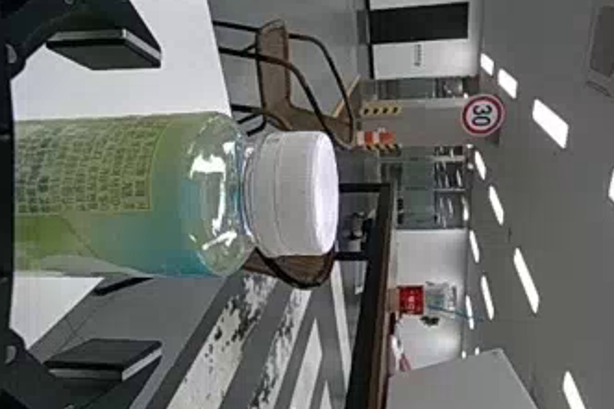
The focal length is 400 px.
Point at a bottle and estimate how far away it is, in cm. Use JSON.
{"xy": [154, 197], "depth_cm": 10.9}
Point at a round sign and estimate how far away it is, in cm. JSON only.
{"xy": [483, 110], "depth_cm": 444.8}
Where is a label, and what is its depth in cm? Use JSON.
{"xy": [84, 158], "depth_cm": 11.4}
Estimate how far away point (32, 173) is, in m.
0.115
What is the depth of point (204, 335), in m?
2.003
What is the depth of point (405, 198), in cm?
1025.1
